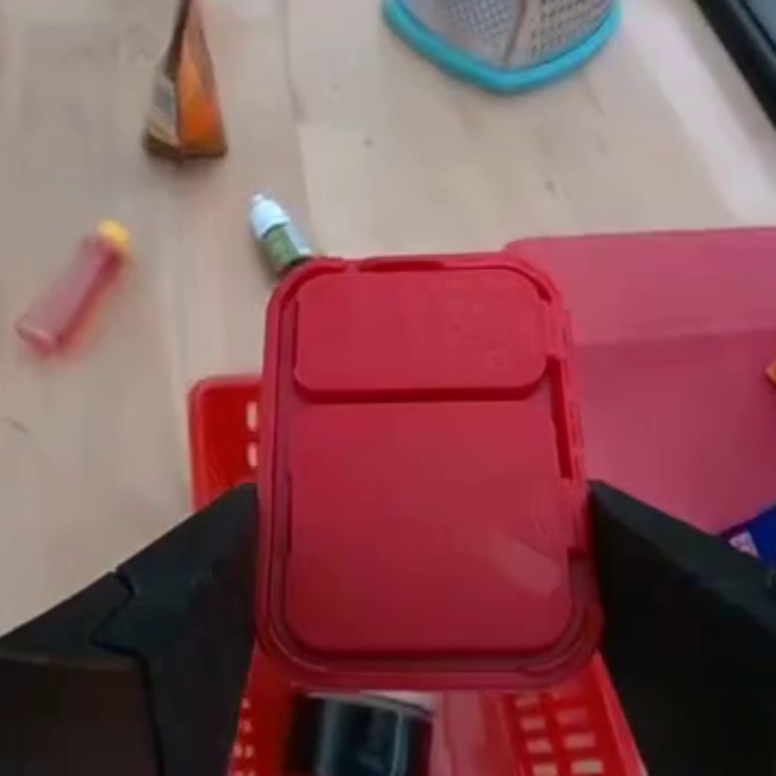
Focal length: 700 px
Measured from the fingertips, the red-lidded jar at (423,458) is 0.6 inches away.
